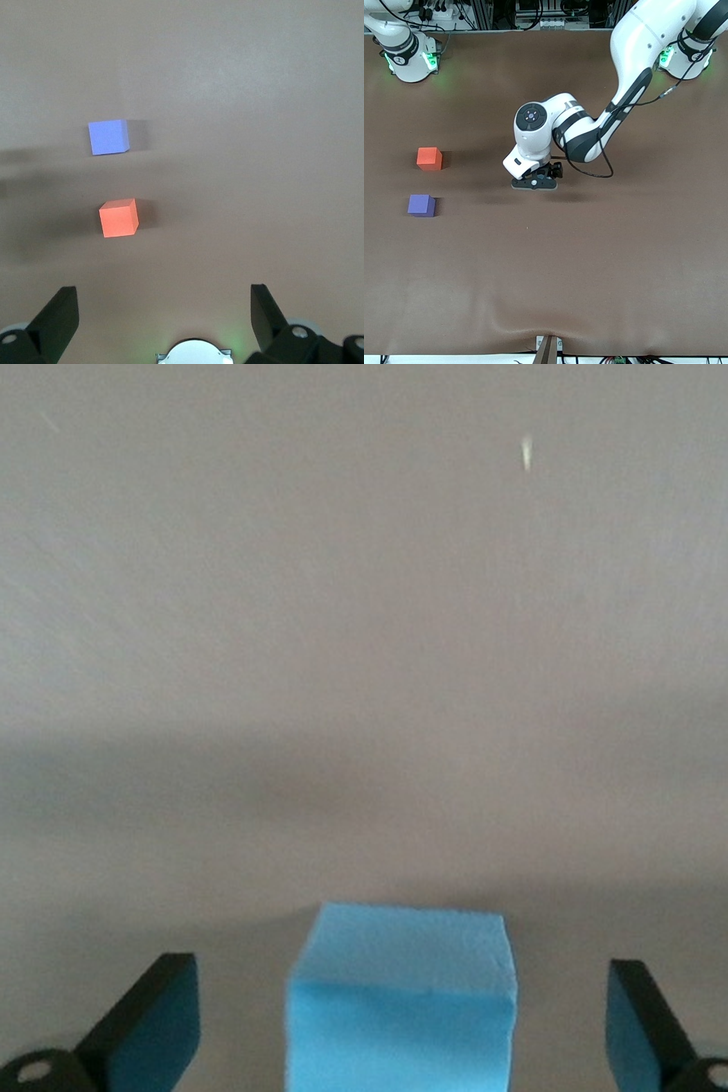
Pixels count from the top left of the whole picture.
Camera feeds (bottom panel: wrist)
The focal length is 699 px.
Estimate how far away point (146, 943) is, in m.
0.226
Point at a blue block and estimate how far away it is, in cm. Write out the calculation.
Position in the image: (403, 1035)
Endpoints: (287, 1031), (513, 1038)
Size in the image = sqrt((513 - 287)^2 + (1038 - 1031)^2) = 226 px
Real size ≈ 5.6 cm
Depth = focal length * real size / size in the image = 699 * 5.6 / 226 = 17.3 cm
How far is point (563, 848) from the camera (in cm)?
22.0
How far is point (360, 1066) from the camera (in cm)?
17.1
